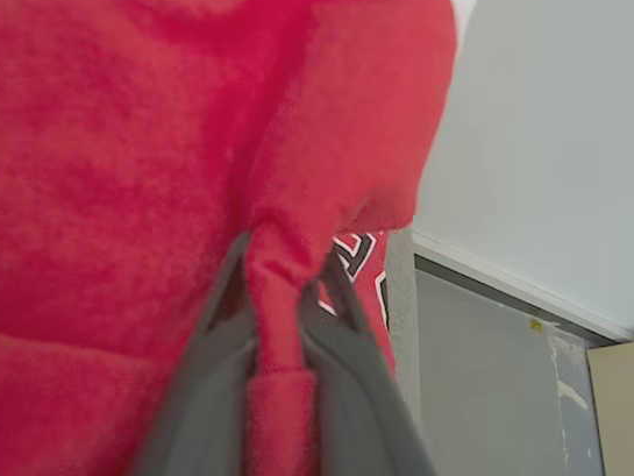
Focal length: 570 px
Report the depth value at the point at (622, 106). 45.0 centimeters.
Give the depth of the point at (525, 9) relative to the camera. 38.0 centimeters.
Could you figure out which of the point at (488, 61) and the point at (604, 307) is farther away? The point at (604, 307).
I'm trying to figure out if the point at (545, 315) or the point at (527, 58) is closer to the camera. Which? The point at (527, 58).
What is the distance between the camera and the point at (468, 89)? 44.2 centimeters.
